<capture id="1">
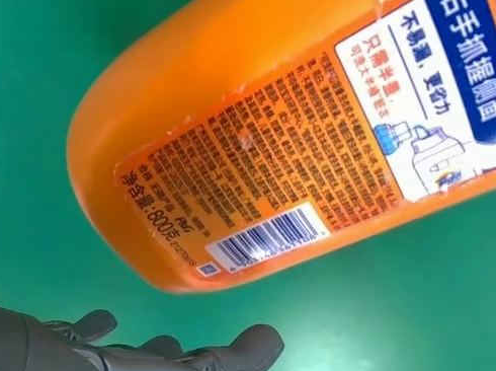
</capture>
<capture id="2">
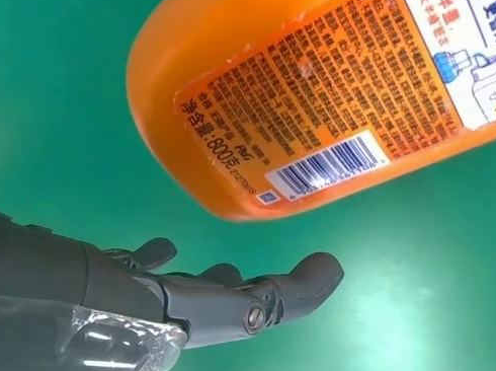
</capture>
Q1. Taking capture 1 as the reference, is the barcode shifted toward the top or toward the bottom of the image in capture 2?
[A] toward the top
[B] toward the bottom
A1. A

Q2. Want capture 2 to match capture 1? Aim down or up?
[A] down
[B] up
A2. B

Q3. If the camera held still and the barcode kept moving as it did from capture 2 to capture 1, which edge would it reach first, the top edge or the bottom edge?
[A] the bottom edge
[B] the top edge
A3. A

